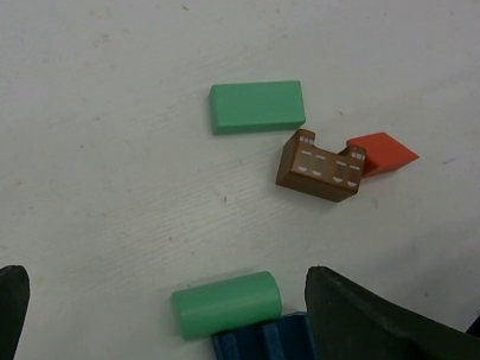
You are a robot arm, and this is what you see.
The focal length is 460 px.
- Cropping away the lower part of the picture bit by bit, which of the green cylinder at (212,308) or the red block at (389,154) is the last to remain?
- the red block
- If a gripper meant to grasp the leftmost of the green cylinder at (212,308) or the red block at (389,154) in the image slipped onto the other one, which did it end up grasping?
- the red block
- Counting sideways only, which of the green cylinder at (212,308) or the red block at (389,154) sits farther from the right side of the frame?
- the green cylinder
